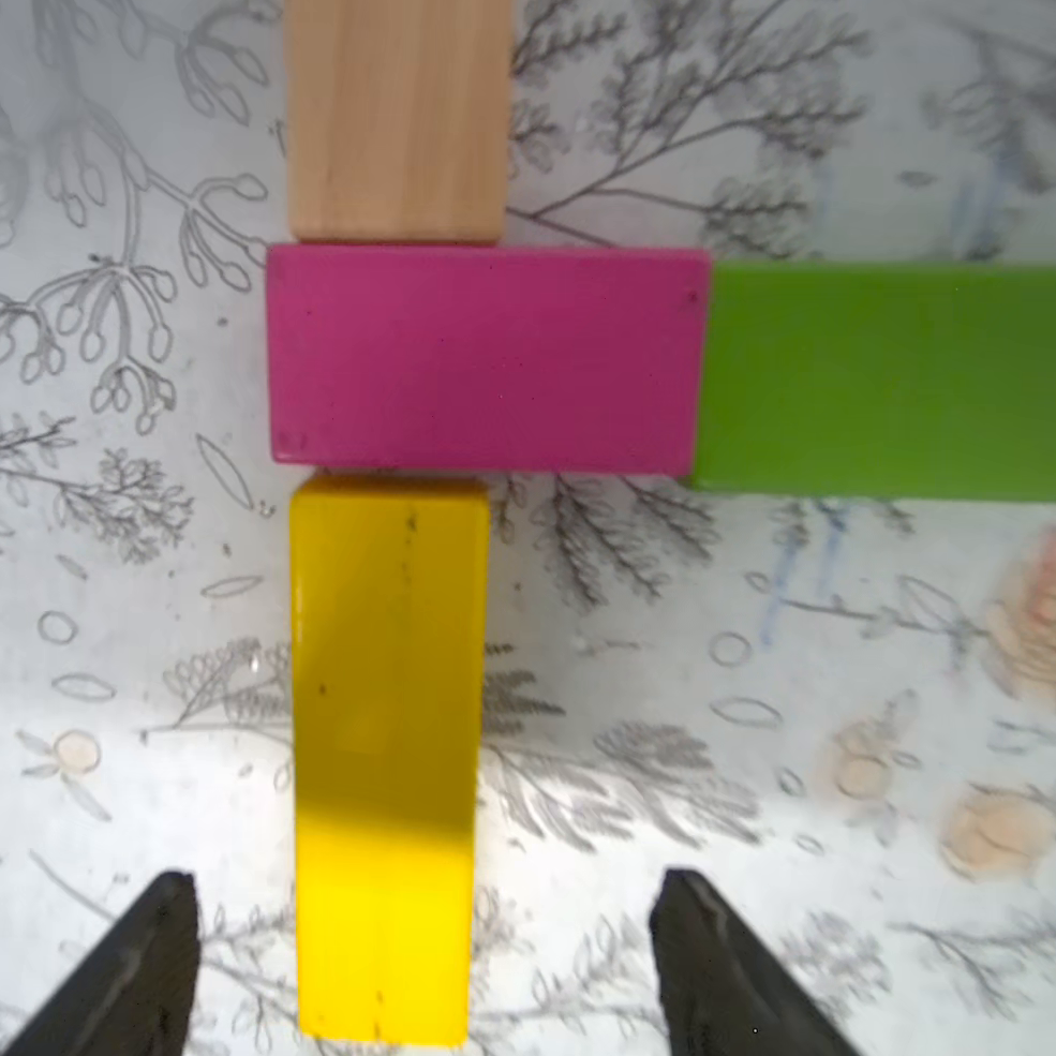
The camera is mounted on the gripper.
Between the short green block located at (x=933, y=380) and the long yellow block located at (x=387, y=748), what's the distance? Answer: 0.092 m.
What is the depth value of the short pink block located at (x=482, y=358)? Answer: 0.099 m.
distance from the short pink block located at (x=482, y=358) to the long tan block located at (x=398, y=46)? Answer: 0.039 m.
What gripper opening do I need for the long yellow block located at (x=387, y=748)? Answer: 0.029 m.
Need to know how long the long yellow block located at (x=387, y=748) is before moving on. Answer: 0.092 m.
